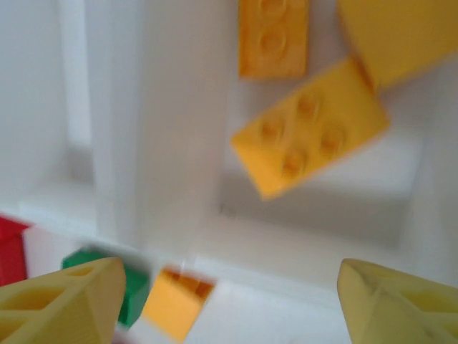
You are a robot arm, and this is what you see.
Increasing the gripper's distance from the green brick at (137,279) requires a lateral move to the right.
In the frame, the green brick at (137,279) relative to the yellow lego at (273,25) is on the left.
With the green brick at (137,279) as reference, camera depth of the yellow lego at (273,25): closer.
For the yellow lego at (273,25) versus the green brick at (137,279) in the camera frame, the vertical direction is up.
